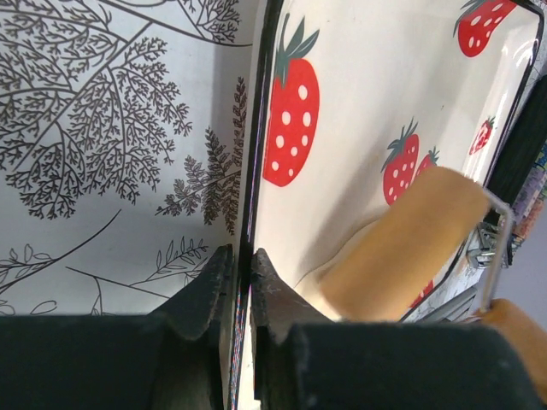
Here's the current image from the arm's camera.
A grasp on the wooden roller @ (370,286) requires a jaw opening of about 0.040 m.
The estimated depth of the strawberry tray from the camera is 0.194 m.
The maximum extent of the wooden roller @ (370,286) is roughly 0.099 m.
